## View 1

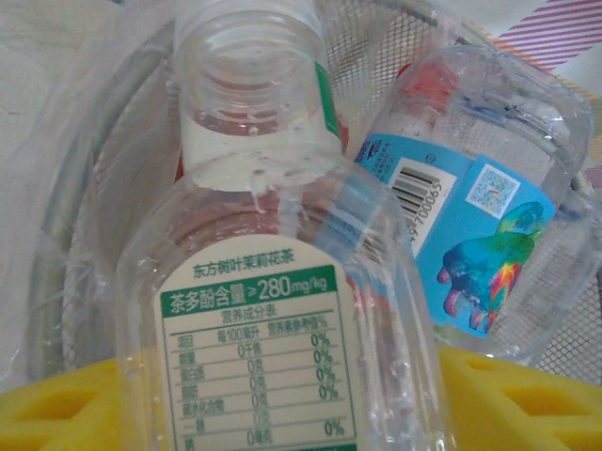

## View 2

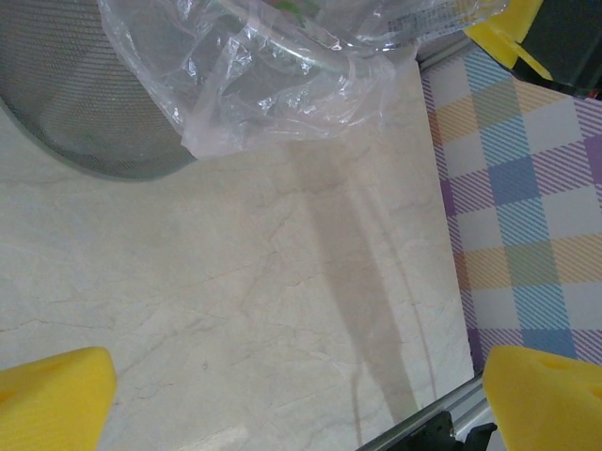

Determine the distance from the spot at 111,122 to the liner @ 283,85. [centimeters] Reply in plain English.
Between the spot at 111,122 and the liner @ 283,85, the distance is 14.9 cm.
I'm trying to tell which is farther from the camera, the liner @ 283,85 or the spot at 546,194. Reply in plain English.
Of the liner @ 283,85 and the spot at 546,194, the one sitting further away is the spot at 546,194.
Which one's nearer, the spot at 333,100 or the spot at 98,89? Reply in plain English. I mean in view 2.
Of the spot at 333,100 and the spot at 98,89, the lower depth value goes to the spot at 333,100.
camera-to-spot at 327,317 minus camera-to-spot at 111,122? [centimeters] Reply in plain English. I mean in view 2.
Measured from the camera, the spot at 327,317 sits behind the spot at 111,122 by 26.9 cm.
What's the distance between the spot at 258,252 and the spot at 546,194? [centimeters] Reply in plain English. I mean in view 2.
The real-world distance between the spot at 258,252 and the spot at 546,194 is approximately 61.6 cm.
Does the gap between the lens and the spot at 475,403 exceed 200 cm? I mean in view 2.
no
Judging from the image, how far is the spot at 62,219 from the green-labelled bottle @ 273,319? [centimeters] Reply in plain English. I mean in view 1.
The estimated distance from the green-labelled bottle @ 273,319 to the spot at 62,219 is 7.3 cm.
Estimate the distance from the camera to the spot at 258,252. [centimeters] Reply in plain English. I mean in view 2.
Measured from the camera, the spot at 258,252 is 46.1 cm away.
